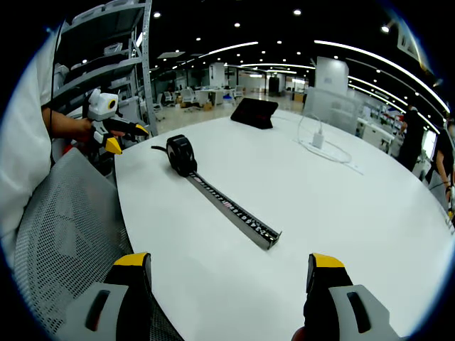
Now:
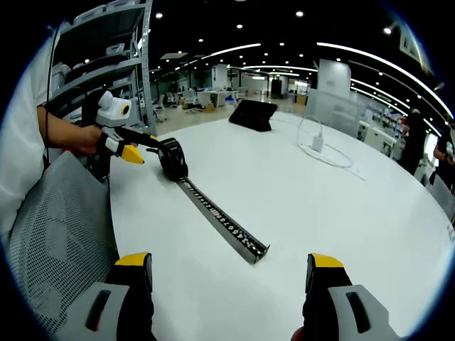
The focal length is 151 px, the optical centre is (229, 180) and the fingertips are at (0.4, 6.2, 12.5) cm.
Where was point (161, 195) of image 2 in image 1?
[170, 191]
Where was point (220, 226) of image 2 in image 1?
[232, 217]
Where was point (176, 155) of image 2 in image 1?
[186, 151]
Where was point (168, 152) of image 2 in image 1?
[178, 148]
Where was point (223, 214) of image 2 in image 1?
[236, 206]
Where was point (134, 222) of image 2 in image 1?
[147, 217]
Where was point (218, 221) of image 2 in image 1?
[231, 212]
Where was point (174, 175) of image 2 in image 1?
[183, 170]
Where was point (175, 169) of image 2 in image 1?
[184, 165]
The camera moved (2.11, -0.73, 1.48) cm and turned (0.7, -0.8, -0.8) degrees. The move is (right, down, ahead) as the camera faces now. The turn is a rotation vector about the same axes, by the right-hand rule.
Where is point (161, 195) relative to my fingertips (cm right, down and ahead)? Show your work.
Match in image 1: (170, 191)
Lens distortion: too large to triangulate
Depth ≈ 26.6 cm
Right of the camera ≈ -13.1 cm
Down from the camera ≈ 2.9 cm
Offset = (right, down, depth) − fingertips = (-13.1, 2.9, 26.6) − (0.4, 6.2, 12.5) = (-13.5, -3.3, 14.1) cm
Between the fingers? no
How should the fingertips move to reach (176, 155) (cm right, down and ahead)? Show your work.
Match in image 1: (186, 151)
Lens distortion: small
With the camera's turn undone = (186, 151) rotated by (-0.7, 0.8, 0.8) degrees = (189, 152)
Parallax in x = 189 − 176 = 13 px
Pixels from centre = 189 − 229 = -40 px
Depth = (focal length × move right − pixels from centre × move ahead) / parallax = (151 × 2.11 − (-40) × 1.48) / 13 = (318.61 − (-59.2)) / 13 = 377.81 / 13 = 29.1 cm
Right of the camera ≈ -10.8 cm
Down from the camera ≈ -5.2 cm
Offset = (right, down, depth) − fingertips = (-10.8, -5.2, 29.1) − (0.4, 6.2, 12.5) = (-11.2, -11.4, 16.6) cm
Between the fingers? no
